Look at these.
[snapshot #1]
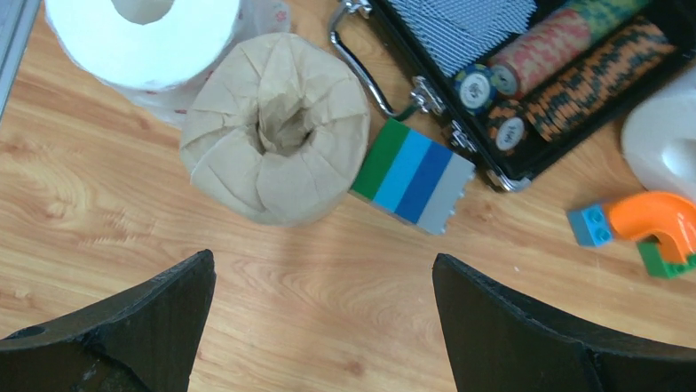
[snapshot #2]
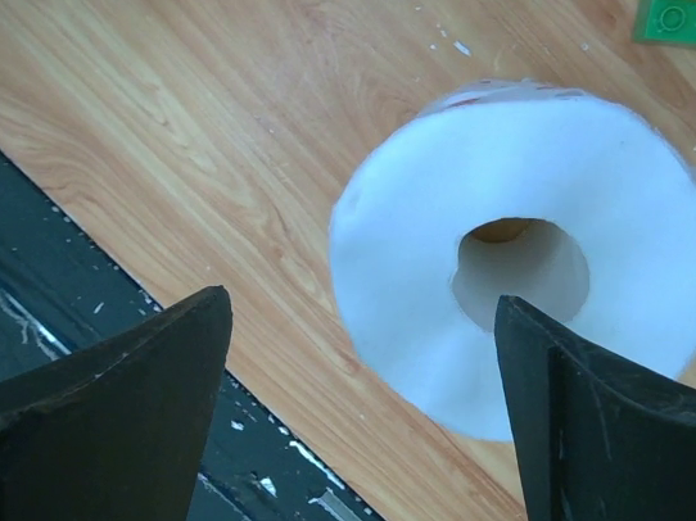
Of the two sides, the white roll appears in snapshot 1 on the left.
